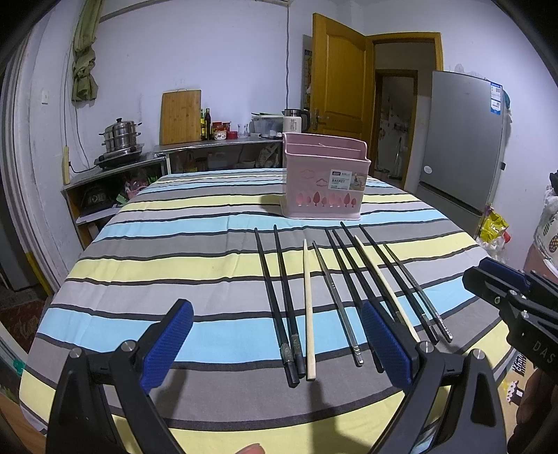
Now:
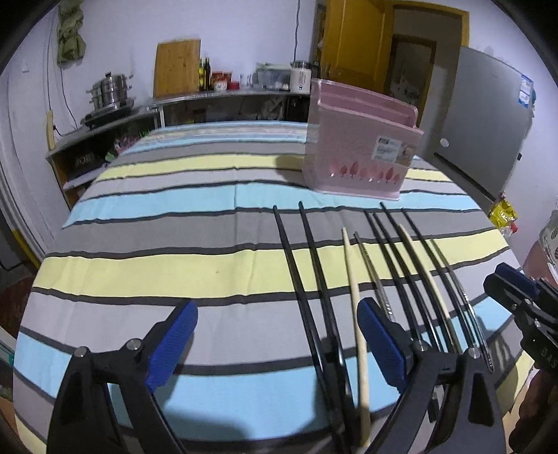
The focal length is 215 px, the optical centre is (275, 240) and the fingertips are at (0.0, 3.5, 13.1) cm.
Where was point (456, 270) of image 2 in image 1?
[407, 263]
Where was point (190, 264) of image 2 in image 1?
[194, 262]
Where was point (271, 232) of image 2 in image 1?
[252, 244]
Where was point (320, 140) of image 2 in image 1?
[288, 180]
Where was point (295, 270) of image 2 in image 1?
[265, 265]
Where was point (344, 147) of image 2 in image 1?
[306, 182]
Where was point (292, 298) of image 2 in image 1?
[261, 279]
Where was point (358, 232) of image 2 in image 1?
[316, 241]
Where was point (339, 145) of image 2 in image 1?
[303, 181]
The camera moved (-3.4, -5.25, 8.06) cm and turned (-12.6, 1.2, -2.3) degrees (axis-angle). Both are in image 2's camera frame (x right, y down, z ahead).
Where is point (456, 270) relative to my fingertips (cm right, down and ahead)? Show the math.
In image 1: (407, 263)
Lens distortion: too large to triangulate
Depth by eye ≈ 18.6 cm
Right of the camera ≈ 21.5 cm
Down from the camera ≈ 3.6 cm
Offset = (right, down, depth) - fingertips = (21.5, 3.6, 18.6) - (0.0, 3.5, 13.1) = (21.5, 0.1, 5.5) cm
Is that point where the fingertips would close? no
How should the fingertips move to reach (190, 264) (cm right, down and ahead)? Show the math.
In image 1: (194, 262)
Lens distortion: small
With the camera's turn undone = (194, 262) rotated by (12.6, -1.2, 2.3) degrees = (189, 211)
Shift in y = 211 - 264 = -53 px
Pixels from centre = 211 - 240 = -29 px
Depth = (focal length · move down - pixels from centre · move ahead) / shift = (215 · (-5.25) - (-29) · 8.06) / (-53) = (-1128.75 - (-233.74)) / (-53) = -895.01 / (-53) = 16.9 cm
Right of the camera ≈ -7.1 cm
Down from the camera ≈ 2.0 cm
Offset = (right, down, depth) - fingertips = (-7.1, 2.0, 16.9) - (0.0, 3.5, 13.1) = (-7.1, -1.5, 3.8) cm
Is that point where the fingertips would close? no
